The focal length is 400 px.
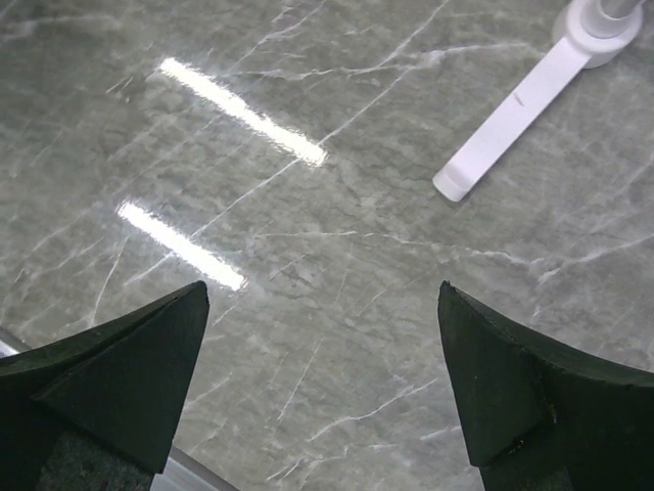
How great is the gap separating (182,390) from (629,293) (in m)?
0.377

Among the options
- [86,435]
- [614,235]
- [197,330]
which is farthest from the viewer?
[614,235]

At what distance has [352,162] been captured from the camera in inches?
14.19

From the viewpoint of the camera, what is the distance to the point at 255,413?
1.226ft

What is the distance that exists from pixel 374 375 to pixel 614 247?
0.785ft

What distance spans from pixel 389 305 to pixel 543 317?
135 millimetres

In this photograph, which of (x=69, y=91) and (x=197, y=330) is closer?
(x=197, y=330)

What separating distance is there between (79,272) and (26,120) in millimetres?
155

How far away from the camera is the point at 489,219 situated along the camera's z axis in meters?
0.353

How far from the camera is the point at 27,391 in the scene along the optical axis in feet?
0.208

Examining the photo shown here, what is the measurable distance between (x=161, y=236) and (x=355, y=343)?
0.205 m

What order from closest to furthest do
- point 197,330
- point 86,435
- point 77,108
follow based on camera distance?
point 86,435 < point 197,330 < point 77,108

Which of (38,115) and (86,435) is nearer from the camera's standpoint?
(86,435)

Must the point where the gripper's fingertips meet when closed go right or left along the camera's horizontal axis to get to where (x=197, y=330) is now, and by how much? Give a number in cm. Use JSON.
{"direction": "left", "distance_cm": 4.2}

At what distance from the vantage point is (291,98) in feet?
1.190

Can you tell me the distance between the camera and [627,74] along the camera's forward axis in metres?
0.342

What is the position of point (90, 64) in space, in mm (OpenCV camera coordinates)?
(-231, -169, 376)

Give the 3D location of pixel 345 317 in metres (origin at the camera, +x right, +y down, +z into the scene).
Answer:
(0.010, 0.067, 0.365)

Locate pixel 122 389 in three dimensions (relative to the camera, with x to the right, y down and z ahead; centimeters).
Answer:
(-4.9, 3.3, 9.1)

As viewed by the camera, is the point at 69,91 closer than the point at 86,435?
No

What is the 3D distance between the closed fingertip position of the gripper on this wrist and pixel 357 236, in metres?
0.216

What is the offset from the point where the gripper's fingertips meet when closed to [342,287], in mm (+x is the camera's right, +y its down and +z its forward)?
(13, 22, 215)

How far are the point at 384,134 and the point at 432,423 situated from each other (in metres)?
0.264

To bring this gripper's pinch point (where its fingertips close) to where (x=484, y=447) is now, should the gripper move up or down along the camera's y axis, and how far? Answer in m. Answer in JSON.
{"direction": "down", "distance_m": 0.033}

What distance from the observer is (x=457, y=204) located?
0.355m

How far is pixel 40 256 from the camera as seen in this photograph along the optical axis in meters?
0.385

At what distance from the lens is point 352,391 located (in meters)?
0.367
